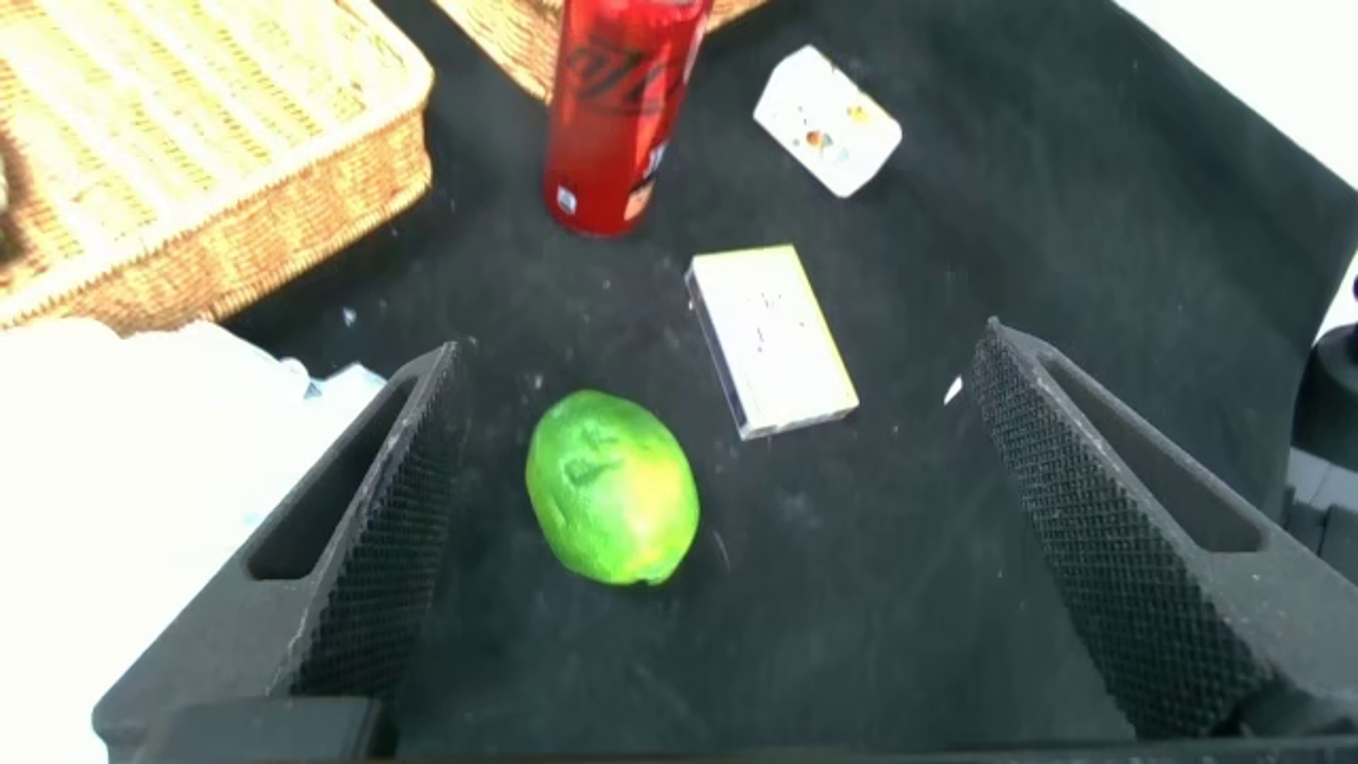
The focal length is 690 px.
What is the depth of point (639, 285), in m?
0.365
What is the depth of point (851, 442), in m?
0.358
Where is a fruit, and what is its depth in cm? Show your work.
Pixel: (610, 489)
Opposite edges: (612, 395), (612, 584)
Apparent span = 584 - 395 = 189 px
Real span ≈ 7.3 cm
Depth = focal length · real span / apparent span = 690 · 7.3 / 189 = 26.7 cm
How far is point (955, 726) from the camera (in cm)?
30.9
